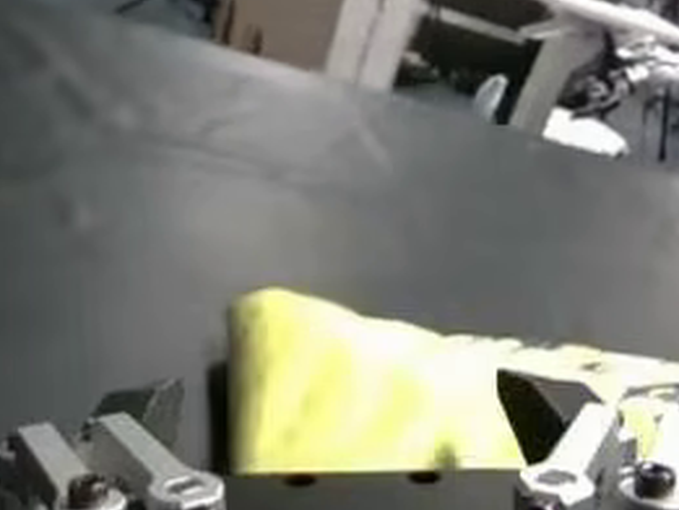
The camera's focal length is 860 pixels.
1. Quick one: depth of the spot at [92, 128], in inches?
Approx. 15.7 in
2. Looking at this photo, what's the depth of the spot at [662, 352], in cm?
Approx. 40.0 cm
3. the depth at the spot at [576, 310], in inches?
Approx. 16.0 in
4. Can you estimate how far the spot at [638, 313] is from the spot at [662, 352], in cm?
Approx. 3.2 cm
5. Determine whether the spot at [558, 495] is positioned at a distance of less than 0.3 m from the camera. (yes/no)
Yes
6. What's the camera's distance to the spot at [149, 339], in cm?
Approx. 28.2 cm
